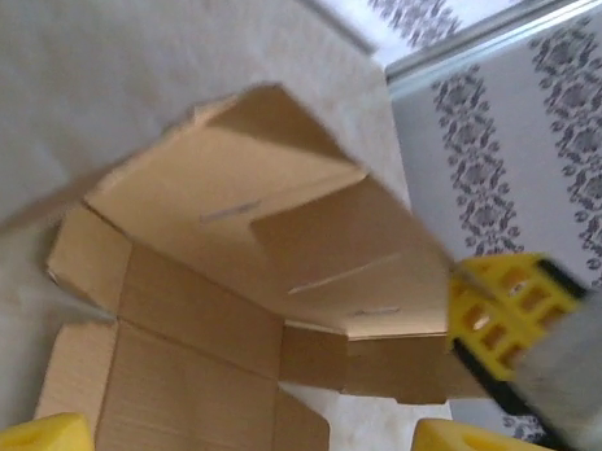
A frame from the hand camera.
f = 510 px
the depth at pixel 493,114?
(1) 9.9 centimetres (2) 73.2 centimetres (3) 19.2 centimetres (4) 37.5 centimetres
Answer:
2
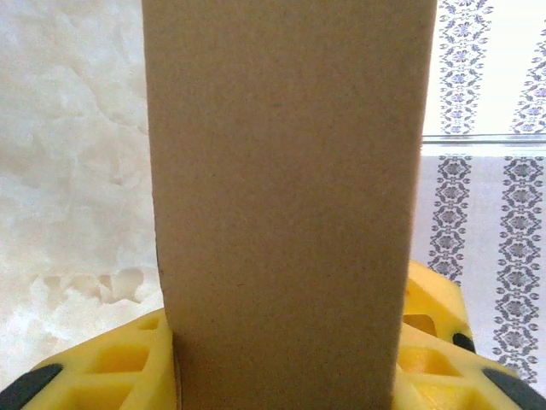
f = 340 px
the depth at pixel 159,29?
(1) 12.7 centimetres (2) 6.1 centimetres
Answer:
2
